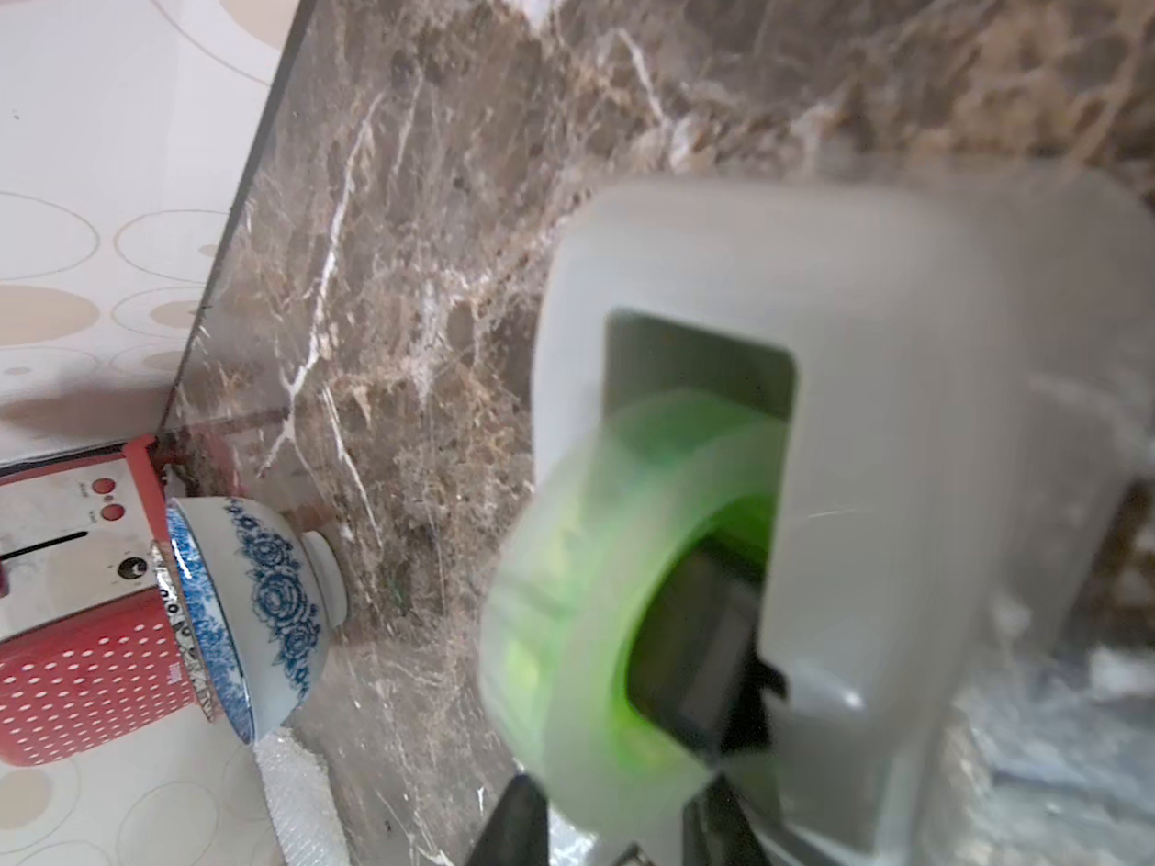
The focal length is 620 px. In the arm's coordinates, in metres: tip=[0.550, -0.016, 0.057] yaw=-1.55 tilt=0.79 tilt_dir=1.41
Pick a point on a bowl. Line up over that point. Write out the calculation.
Bowl: pixel (260, 580)
Where the gripper would land: (770, 672)
Error right in the picture ≈ -0.222 m
Error up in the picture ≈ -0.057 m (measured in the arm's xy plane; from this camera angle, the point appears above the landing spot)
Picture right, in the arm's axes = (cos(yaw), sin(yaw)) = (cos(-1.55), sin(-1.55)) = (0.021, -1.000)
Picture up, in the arm's axes = (-sin(yaw), cos(yaw)) = (1.000, 0.021)
Move = error right × picture right + error up × picture up = -0.222 × (0.021, -1.000) + (-0.057) × (1.000, 0.021) = (-0.062, 0.221) m
Goal = tip + move = (0.550, -0.016) + (-0.062, 0.221) = (0.488, 0.205) m
Length of the move = √((-0.062)² + 0.221²) = 0.230 m
Lined up before moving (within 0.02 m)? 0.230 ≥ 0.02, so no
